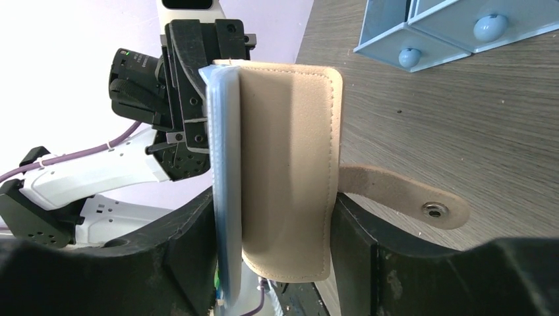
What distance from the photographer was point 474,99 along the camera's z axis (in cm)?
24.1

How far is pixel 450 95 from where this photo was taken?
265 mm

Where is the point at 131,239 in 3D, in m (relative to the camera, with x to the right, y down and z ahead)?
(-0.041, 0.022, 0.077)

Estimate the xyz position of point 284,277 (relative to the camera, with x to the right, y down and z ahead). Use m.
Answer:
(0.001, 0.053, 0.128)

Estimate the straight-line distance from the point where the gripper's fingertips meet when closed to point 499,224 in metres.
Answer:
0.174

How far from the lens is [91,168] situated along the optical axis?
1.149 ft

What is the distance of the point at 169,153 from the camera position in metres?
0.339

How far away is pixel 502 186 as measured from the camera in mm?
208

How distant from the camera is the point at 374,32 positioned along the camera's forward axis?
0.295 metres

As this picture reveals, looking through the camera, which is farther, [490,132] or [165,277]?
[490,132]

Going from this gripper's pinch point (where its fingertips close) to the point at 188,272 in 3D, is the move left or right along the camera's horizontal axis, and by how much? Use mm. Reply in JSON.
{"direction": "left", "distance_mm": 26}

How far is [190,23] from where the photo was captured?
0.217m

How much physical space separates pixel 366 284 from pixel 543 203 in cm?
18.2

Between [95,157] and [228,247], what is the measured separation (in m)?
0.329

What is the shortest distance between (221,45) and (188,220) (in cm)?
16.8

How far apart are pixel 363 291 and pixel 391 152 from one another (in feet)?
0.873

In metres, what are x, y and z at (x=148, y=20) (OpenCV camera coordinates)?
(-0.296, -0.309, 0.631)

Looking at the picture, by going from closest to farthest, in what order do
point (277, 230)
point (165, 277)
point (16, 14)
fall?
1. point (165, 277)
2. point (277, 230)
3. point (16, 14)

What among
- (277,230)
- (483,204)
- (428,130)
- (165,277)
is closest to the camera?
(165,277)

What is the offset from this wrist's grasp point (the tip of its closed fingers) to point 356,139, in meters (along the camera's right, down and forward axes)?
(0.106, -0.044, 0.243)

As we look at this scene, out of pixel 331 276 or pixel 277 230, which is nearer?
pixel 277 230

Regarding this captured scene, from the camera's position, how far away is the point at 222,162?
3.82 inches

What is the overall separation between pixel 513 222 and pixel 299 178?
0.182 m

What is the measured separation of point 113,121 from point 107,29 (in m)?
0.204

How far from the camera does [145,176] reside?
361mm

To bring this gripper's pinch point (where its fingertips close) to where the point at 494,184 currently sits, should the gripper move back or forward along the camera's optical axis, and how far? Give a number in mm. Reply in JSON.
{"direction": "forward", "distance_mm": 64}

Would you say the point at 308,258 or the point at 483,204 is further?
the point at 483,204
